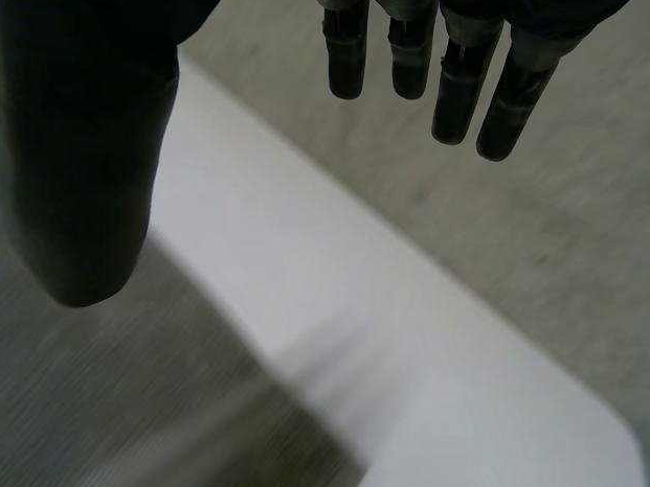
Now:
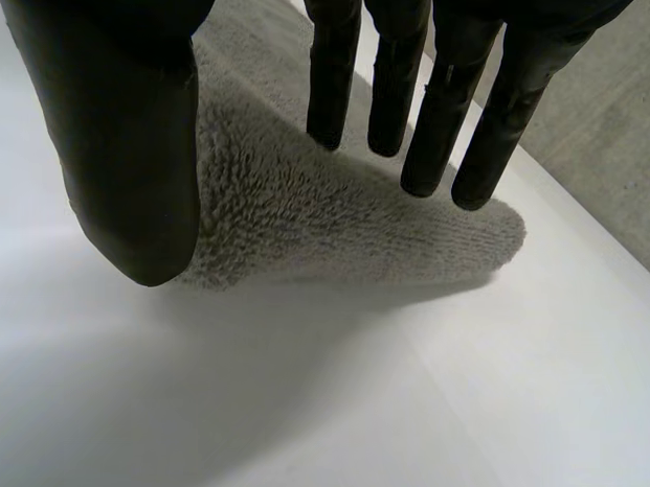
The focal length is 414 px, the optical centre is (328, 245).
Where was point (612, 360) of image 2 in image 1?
[318, 310]
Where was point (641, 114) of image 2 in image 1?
[362, 106]
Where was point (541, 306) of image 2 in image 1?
[253, 282]
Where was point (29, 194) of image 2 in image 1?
out of view
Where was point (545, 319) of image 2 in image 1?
[254, 291]
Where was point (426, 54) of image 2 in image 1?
[203, 75]
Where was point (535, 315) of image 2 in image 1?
[243, 290]
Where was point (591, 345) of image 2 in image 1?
[300, 302]
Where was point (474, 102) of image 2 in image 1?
[247, 113]
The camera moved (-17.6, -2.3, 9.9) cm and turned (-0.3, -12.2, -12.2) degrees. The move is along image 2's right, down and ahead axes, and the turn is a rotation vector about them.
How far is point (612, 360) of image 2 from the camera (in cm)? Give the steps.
Match in image 1: (318, 310)
Lens distortion: small
With the camera's turn undone = (318, 310) rotated by (0.3, 12.2, 12.2) degrees = (393, 315)
Disparity in x = 393 - 612 = -219 px
Pixels from centre = 393 - 328 = 65 px
Depth = (focal length * move right - pixels from centre * move ahead) / disparity = (414 * (-17.6) - 65 * 9.9) / (-219) = (-7286.4 - 643.5) / (-219) = -7929.9 / (-219) = 36.2 cm
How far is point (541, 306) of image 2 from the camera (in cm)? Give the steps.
Match in image 1: (253, 282)
Lens distortion: small
With the camera's turn undone = (253, 282) rotated by (0.3, 12.2, 12.2) degrees = (336, 272)
Disparity in x = 336 - 541 = -205 px
Pixels from centre = 336 - 328 = 8 px
Depth = (focal length * move right - pixels from centre * move ahead) / disparity = (414 * (-17.6) - 8 * 9.9) / (-205) = (-7286.4 - 79.2) / (-205) = -7365.6 / (-205) = 35.9 cm
